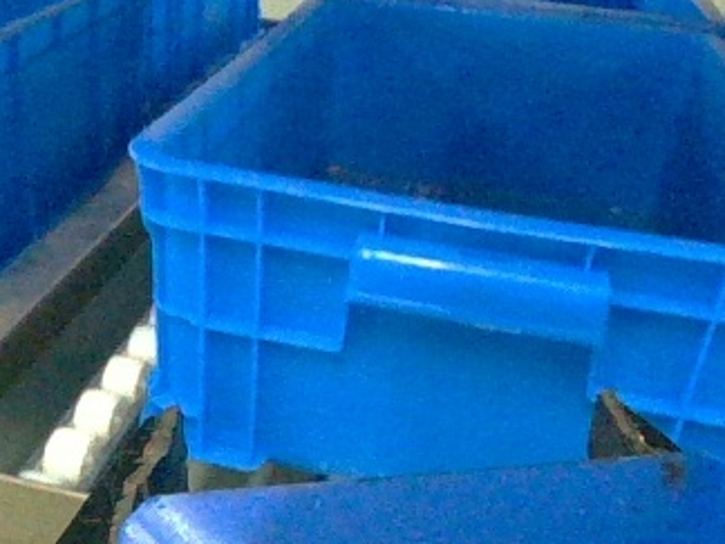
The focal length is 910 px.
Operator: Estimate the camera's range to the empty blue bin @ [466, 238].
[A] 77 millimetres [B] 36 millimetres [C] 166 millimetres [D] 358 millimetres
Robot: D
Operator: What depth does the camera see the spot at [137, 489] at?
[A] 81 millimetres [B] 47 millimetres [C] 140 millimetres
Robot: A
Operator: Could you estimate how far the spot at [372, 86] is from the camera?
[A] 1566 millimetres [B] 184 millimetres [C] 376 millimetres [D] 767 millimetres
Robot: D
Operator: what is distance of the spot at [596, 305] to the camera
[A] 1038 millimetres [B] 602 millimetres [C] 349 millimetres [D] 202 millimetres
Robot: C
